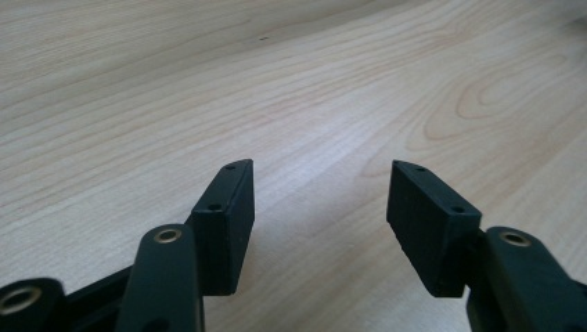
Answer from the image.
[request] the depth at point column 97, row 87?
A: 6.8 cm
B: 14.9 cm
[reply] B
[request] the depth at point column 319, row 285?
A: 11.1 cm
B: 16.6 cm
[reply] A
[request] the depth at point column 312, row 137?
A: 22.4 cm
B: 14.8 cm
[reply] B
